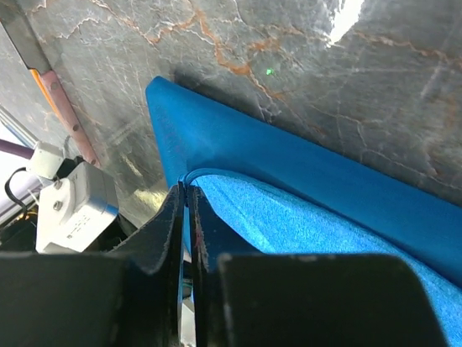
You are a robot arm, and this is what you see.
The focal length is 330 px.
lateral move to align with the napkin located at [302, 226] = right 5 centimetres
